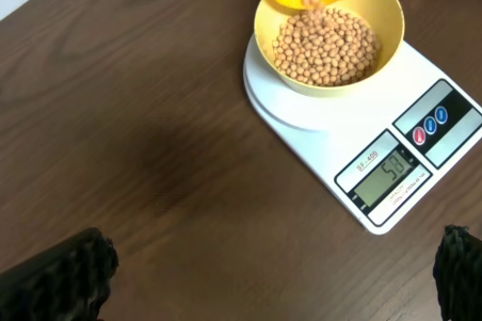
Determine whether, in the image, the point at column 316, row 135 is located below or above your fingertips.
above

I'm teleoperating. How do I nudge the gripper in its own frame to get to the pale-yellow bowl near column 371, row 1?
right: 3.2 inches / up: 1.6 inches / forward: 9.8 inches

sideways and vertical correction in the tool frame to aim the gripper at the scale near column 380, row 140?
right: 3.6 inches / down: 2.8 inches

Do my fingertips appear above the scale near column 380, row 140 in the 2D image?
no

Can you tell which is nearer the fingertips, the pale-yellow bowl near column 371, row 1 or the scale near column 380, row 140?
the scale

